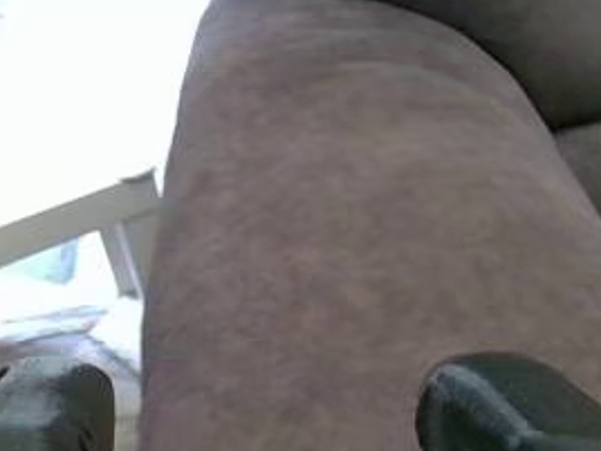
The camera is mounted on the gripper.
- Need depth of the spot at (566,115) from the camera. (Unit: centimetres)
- Roughly 76.9 cm.
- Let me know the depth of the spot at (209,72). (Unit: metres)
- It's 0.661 m away.
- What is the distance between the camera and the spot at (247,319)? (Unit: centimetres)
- Roughly 39.1 cm from the viewpoint.
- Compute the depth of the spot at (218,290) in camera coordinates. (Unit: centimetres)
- Maybe 41.8 cm.
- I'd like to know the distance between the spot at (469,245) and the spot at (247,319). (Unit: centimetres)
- Around 11.1 cm.
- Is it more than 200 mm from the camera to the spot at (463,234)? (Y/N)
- Y
